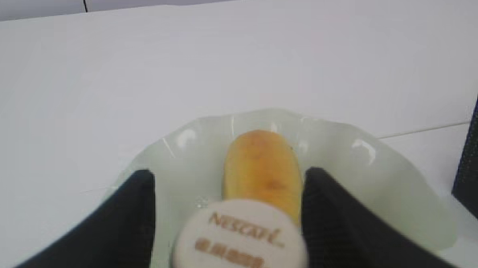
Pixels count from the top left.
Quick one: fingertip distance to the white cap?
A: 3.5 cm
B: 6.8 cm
A
